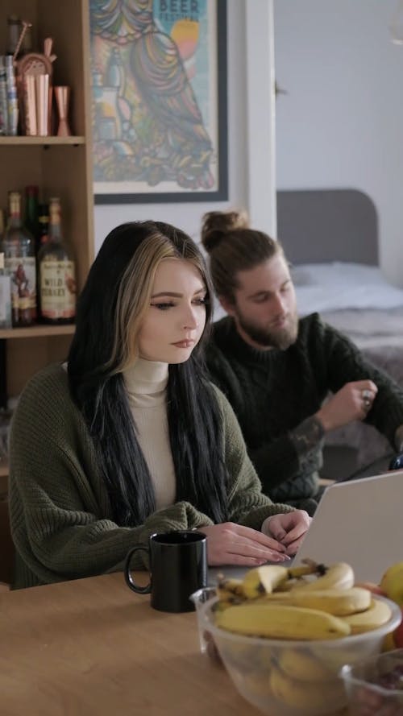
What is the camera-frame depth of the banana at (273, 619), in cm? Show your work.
Opposite edges: (215, 616), (350, 628)
Physical size parallel to the image plane ≈ 14.7 cm
Apparent size = √((350 - 215)² + (628 - 616)²) = 136 px
Focal length ≈ 1600 px
Depth = focal length × physical size / apparent size = 1600 × 14.7 / 136 = 172.9 cm
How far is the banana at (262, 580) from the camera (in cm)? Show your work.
Opposite edges: (241, 586), (288, 573)
Physical size parallel to the image plane ≈ 5.6 cm
Apparent size = √((288 - 241)² + (586 - 573)²) = 49 px
Depth = focal length × physical size / apparent size = 1600 × 5.6 / 49 = 182.9 cm
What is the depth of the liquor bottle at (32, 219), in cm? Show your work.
Opposite edges: (37, 185), (36, 252)
Physical size parallel to the image plane ≈ 15.0 cm
Apparent size = √((37 - 36)² + (252 - 185)²) = 67 px
Depth = focal length × physical size / apparent size = 1600 × 15.0 / 67 = 358.2 cm
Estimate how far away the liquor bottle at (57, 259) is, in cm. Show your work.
Opposite edges: (57, 197), (57, 323)
Physical size parallel to the image plane ≈ 27.7 cm
Apparent size = 323 - 197 = 126 px
Depth = focal length × physical size / apparent size = 1600 × 27.7 / 126 = 351.7 cm
